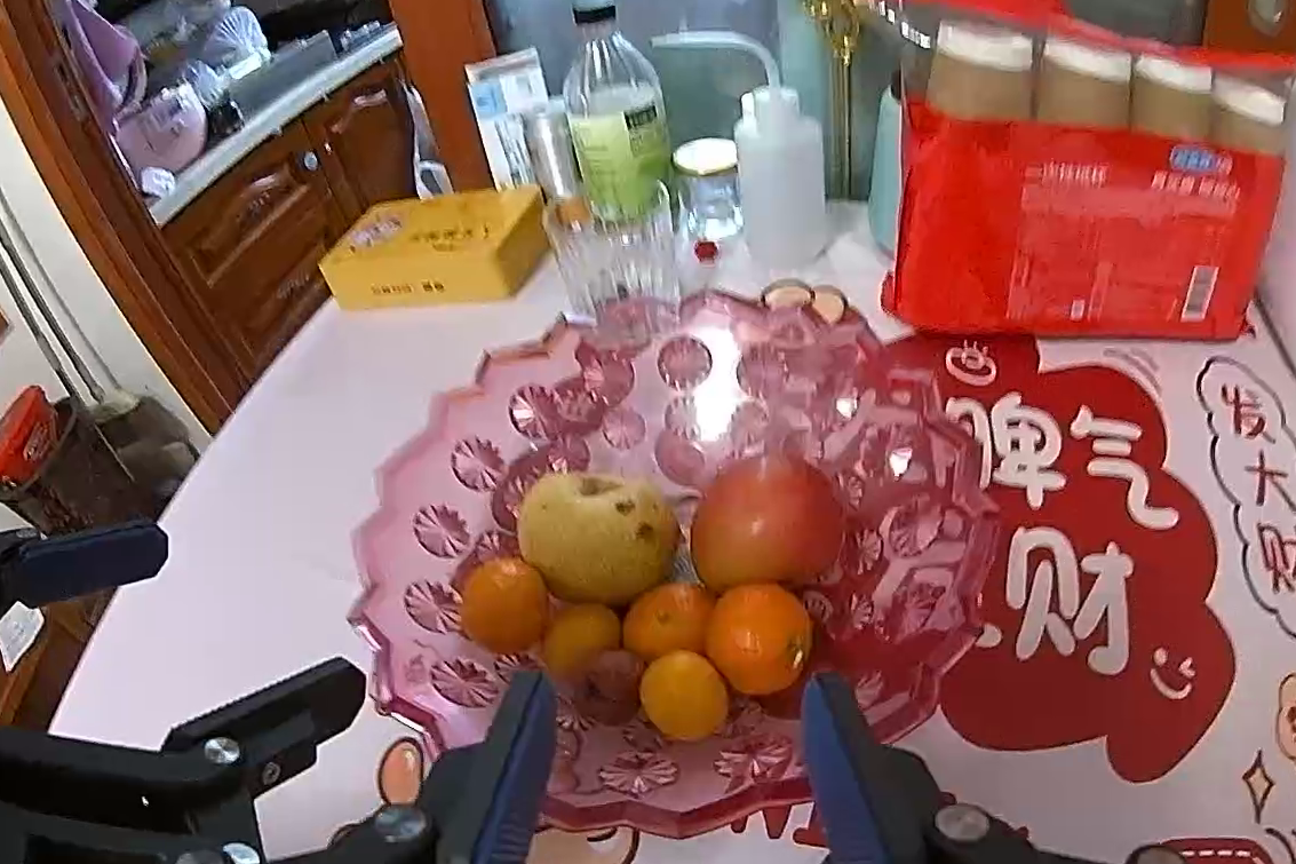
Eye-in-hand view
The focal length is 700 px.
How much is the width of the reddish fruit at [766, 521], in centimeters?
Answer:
approx. 6.4 centimeters
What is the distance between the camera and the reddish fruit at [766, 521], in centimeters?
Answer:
approx. 28.1 centimeters
